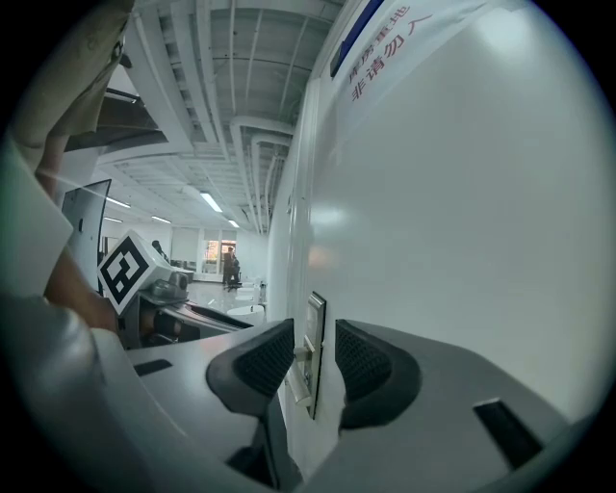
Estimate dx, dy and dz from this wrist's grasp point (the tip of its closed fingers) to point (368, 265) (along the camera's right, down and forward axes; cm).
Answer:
(6.9, -3.7, 4.8)

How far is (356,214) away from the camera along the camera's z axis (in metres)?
0.181

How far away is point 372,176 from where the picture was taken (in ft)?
0.498

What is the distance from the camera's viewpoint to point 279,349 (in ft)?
0.256

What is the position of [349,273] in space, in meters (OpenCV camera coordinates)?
(0.050, 0.031, 0.188)

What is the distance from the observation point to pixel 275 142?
111.6cm

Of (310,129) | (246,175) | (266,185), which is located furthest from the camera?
(266,185)

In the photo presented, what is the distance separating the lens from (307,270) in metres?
0.366

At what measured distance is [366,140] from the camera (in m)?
0.159

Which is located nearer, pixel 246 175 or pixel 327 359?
pixel 327 359

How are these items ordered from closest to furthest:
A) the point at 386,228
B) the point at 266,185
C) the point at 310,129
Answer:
the point at 386,228 < the point at 310,129 < the point at 266,185

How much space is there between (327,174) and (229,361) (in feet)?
1.038

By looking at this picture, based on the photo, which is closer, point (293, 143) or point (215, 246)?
point (293, 143)

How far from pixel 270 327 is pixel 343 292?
0.136m

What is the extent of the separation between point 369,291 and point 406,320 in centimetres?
5.3

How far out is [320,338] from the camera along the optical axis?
246 millimetres

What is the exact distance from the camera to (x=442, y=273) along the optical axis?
0.254 feet

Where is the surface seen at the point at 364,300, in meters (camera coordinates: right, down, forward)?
(0.059, 0.057, 0.155)

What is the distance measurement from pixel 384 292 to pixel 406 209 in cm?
7.7

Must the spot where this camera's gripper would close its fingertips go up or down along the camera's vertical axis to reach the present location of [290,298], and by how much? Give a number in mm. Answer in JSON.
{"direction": "down", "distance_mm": 94}

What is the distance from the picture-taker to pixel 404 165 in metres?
0.107

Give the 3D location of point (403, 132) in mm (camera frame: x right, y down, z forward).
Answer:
(87, -112, 102)

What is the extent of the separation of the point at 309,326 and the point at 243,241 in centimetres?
429.7

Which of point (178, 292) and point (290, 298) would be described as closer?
point (178, 292)

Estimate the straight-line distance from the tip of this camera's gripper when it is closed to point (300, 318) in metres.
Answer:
0.300

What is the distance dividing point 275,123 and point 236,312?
272.7cm

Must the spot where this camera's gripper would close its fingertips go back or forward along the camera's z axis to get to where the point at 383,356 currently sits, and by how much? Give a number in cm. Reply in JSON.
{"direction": "back", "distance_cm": 5.2}
